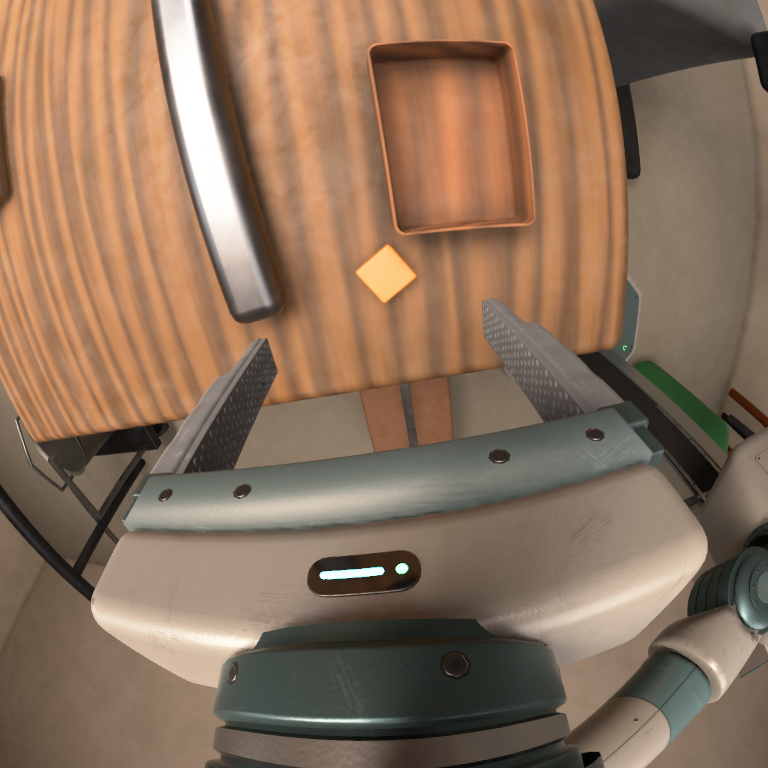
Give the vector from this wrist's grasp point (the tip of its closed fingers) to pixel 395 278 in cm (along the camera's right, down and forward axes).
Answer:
(1.6, -7.6, 13.4)

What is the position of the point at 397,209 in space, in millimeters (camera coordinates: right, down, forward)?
(13, -168, 312)

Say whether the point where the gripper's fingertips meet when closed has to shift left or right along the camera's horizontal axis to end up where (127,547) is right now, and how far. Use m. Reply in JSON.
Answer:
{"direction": "left", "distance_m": 0.054}

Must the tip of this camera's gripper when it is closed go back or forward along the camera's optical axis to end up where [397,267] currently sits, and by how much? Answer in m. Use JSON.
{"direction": "forward", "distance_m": 0.128}

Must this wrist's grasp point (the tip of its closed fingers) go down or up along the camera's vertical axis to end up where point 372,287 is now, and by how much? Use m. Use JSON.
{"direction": "up", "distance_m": 0.068}

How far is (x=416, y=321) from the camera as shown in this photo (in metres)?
0.374

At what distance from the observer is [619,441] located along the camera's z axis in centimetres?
6.7

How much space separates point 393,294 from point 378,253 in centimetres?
4.5

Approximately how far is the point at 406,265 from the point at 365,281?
44 millimetres

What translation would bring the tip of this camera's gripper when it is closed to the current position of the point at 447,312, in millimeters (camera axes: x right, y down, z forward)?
(73, -48, 163)

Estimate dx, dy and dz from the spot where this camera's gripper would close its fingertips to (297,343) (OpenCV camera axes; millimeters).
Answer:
(-91, -16, 175)

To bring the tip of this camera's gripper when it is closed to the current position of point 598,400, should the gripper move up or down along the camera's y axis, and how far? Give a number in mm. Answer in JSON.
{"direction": "down", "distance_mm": 34}

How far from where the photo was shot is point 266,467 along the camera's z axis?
0.082m

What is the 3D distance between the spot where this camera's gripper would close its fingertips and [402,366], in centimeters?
19.6

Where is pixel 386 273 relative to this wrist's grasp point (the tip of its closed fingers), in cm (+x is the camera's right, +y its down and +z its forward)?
(0.7, -8.1, 13.1)

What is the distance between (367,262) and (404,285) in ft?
0.143

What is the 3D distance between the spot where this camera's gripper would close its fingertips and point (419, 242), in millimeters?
173

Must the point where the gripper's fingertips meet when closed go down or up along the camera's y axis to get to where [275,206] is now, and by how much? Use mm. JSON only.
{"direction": "up", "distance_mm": 147}

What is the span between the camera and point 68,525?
196.7cm

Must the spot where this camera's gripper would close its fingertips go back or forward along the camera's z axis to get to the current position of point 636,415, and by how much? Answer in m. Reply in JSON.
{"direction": "back", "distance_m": 0.121}
